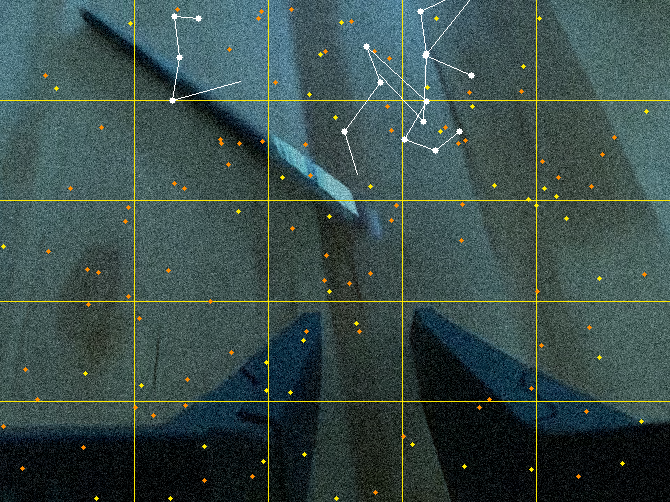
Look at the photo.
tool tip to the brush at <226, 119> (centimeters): 7
